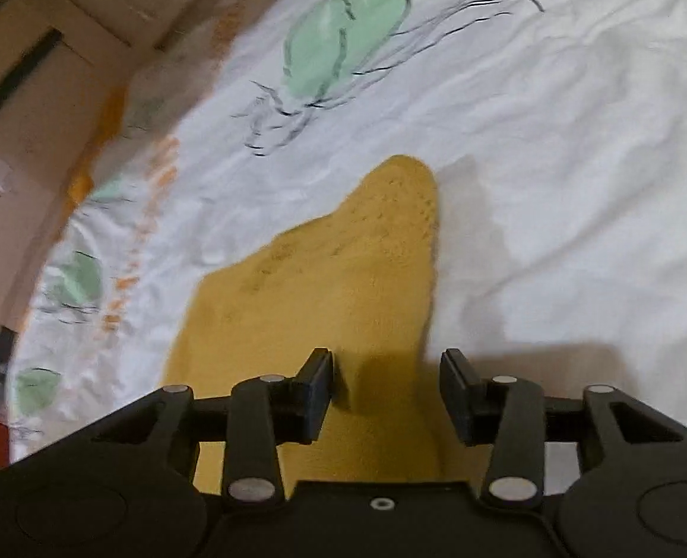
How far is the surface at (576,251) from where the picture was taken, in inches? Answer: The surface at (576,251) appears at a camera distance of 5.5 inches.
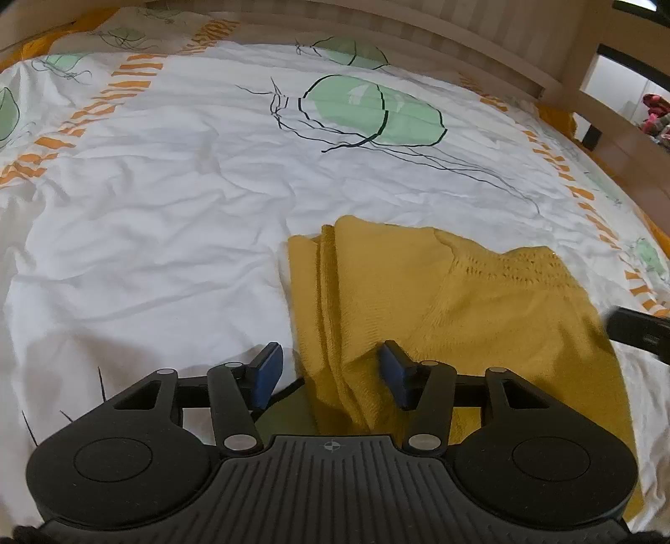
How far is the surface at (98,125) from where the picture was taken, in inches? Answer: The surface at (98,125) appears at a camera distance of 10.3 inches.
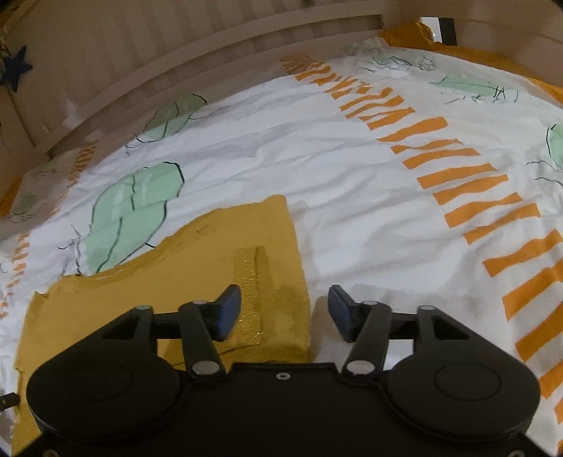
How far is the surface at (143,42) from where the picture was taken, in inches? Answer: The surface at (143,42) appears at a camera distance of 28.1 inches.
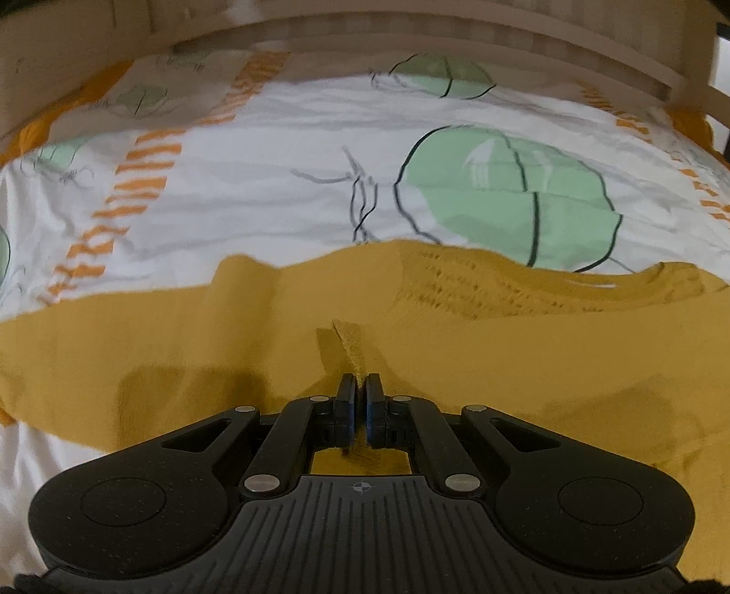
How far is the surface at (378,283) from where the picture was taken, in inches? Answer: The surface at (378,283) appears at a camera distance of 8.3 inches.
